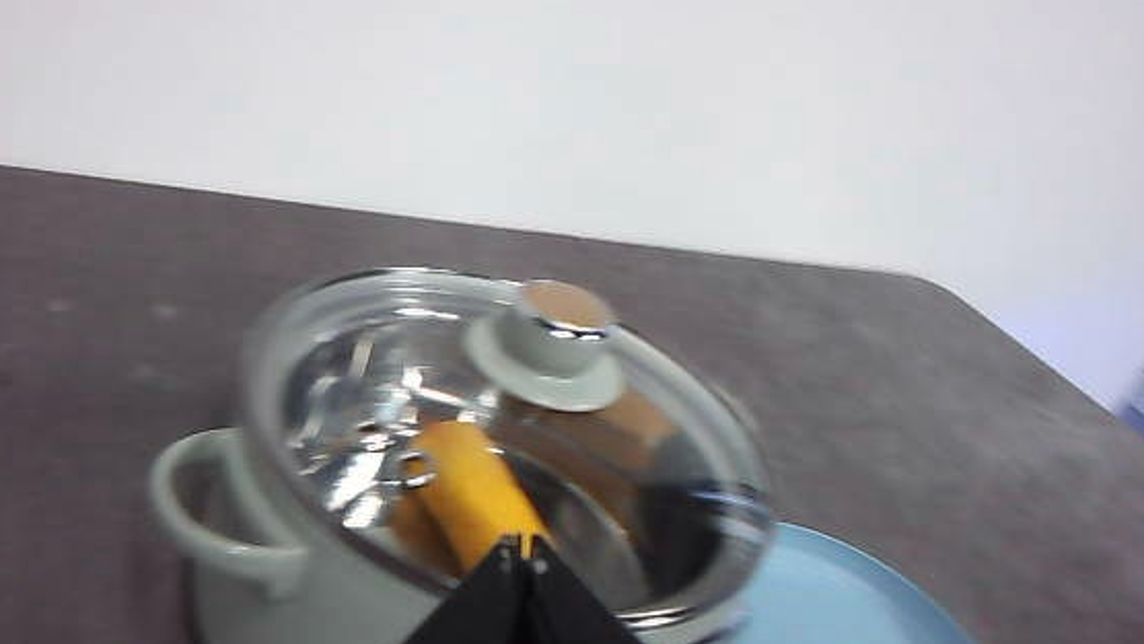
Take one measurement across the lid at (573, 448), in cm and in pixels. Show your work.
Actual size: about 23.9 cm
Edge pixels: (242, 388), (767, 484)
Size in the image = sqrt((767 - 242)^2 + (484 - 388)^2) = 534 px
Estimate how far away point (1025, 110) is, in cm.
109.6
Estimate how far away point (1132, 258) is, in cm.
136.7
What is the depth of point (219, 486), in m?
0.362
